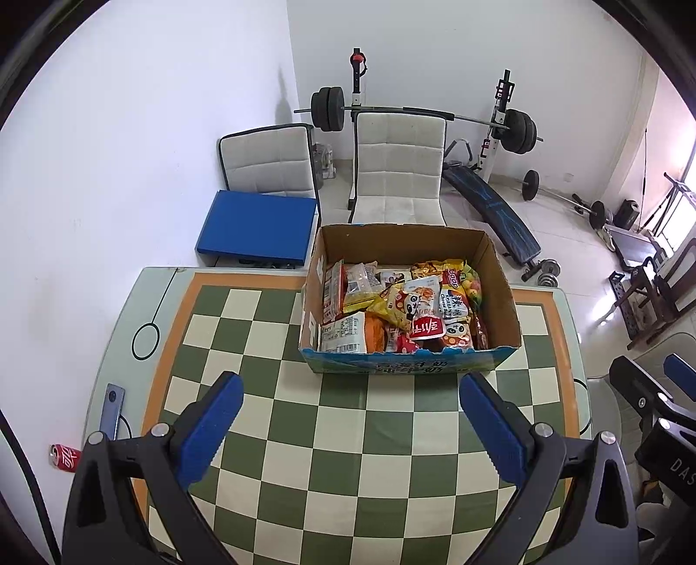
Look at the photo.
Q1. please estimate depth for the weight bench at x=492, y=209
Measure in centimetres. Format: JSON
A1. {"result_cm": 148.9}

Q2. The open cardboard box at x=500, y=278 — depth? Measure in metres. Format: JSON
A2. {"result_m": 0.410}

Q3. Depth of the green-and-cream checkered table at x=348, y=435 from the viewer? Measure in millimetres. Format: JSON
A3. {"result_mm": 378}

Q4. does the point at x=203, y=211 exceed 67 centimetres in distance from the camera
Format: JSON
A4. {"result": true}

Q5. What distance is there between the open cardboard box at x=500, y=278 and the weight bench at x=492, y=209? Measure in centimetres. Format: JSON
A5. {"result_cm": 137.0}

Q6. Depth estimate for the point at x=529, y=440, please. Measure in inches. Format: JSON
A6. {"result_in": 2.4}

